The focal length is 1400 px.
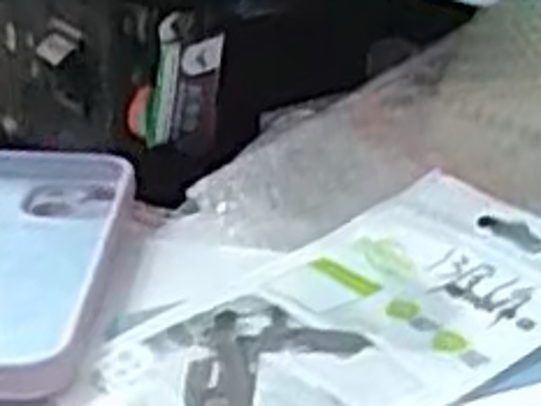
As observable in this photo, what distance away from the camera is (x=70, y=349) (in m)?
0.371

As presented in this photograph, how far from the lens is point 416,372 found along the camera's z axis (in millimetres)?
361

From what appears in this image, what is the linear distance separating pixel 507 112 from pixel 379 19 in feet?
0.174

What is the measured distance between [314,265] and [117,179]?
0.094 metres

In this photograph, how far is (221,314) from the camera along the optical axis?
384 mm

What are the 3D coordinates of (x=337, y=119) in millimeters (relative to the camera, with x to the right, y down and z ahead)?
(22, -27, 454)

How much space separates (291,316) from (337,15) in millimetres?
127

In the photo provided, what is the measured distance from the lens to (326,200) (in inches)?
17.40

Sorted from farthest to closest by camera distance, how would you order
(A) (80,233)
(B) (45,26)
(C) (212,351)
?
(B) (45,26)
(A) (80,233)
(C) (212,351)

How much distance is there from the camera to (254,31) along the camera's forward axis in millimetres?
473

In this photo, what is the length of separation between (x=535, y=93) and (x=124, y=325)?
16.6 cm

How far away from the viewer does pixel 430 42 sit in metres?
0.479

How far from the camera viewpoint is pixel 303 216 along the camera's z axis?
1.439ft

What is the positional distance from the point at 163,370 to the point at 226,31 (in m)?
0.151

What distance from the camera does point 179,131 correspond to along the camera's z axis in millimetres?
506

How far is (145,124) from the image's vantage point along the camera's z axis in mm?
491

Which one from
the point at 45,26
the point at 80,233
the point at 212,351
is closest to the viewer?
the point at 212,351

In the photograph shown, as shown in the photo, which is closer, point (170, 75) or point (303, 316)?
point (303, 316)

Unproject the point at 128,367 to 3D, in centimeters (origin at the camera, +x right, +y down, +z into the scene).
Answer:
(-3.7, 4.3, 36.5)

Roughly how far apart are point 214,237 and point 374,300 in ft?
0.219

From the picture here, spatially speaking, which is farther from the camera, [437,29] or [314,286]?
[437,29]

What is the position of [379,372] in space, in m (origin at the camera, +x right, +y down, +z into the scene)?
(0.028, 0.043, 0.362)

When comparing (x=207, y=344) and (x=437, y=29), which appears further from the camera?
(x=437, y=29)
